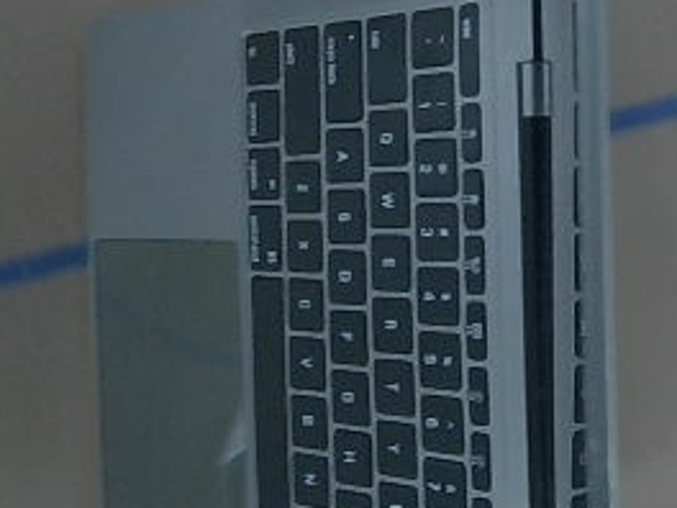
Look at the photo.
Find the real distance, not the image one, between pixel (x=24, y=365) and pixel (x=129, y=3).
14.8 cm
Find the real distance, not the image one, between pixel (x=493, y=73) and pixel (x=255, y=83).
11.8 cm
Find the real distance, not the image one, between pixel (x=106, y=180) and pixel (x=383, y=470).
17.3 cm
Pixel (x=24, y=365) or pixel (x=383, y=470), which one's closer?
pixel (x=383, y=470)
